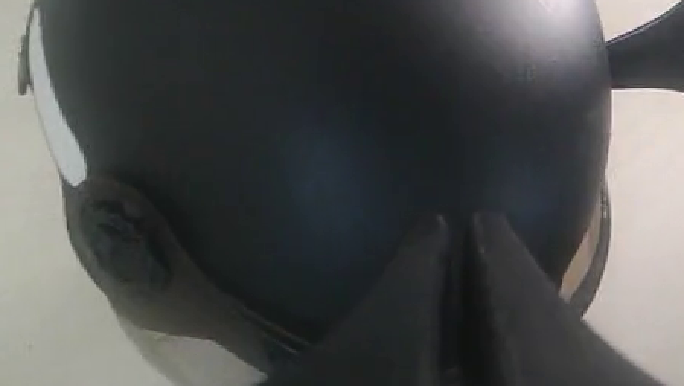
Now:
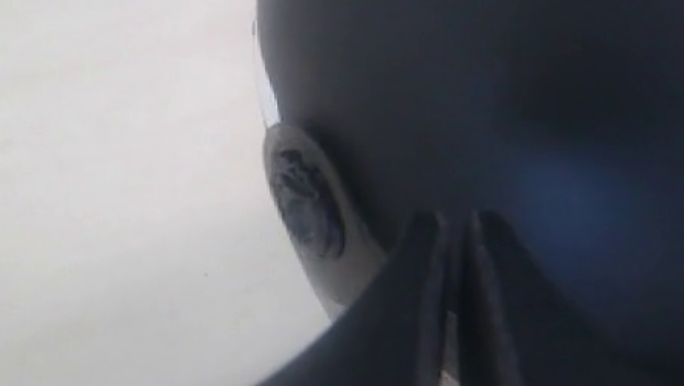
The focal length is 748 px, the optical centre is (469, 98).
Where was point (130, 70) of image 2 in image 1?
out of view
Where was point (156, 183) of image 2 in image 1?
out of view
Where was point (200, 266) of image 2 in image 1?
[24, 340]
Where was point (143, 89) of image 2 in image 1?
out of view
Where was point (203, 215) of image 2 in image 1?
[22, 291]
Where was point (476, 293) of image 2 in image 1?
on the gripper
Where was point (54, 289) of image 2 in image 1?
out of view
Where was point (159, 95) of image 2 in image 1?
out of view
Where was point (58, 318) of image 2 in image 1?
out of view
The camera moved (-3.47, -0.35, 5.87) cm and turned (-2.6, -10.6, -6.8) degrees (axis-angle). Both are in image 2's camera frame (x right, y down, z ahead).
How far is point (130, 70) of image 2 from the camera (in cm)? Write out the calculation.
Same point in image 1: out of view, so can't triangulate
Depth ≈ 53.9 cm
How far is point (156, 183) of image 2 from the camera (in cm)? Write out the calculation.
Same point in image 1: out of view, so can't triangulate
Depth ≈ 50.3 cm
